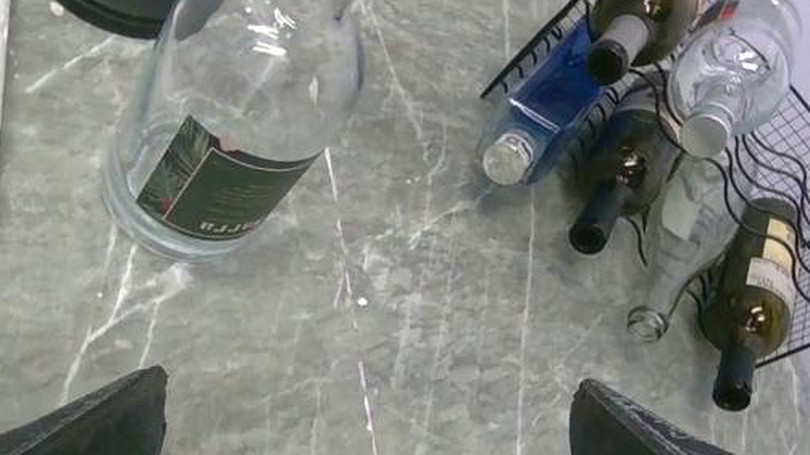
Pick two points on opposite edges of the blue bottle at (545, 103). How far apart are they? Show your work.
Physical size ~ 5.7 cm
Edges: (518, 85), (577, 125)
Apparent size = sqrt((577 - 518)**2 + (125 - 85)**2) = 71 px
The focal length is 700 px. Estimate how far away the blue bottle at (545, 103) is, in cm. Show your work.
Depth = focal length * physical size / apparent size = 700 * 5.7 / 71 = 56.2 cm
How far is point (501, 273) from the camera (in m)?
0.553
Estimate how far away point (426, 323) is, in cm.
48.7
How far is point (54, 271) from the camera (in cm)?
35.5
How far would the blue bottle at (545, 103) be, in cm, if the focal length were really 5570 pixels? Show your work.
Depth = focal length * physical size / apparent size = 5570 * 5.7 / 71 = 447.2 cm
